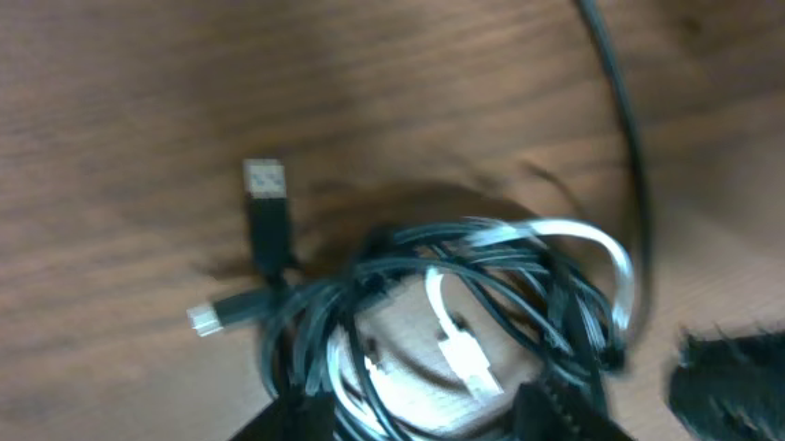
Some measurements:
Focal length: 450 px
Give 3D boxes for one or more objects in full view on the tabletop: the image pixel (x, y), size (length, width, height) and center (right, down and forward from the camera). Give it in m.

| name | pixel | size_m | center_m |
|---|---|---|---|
| white cable | [624, 299] | [0.088, 0.035, 0.016] | [0.074, 0.014, 0.182] |

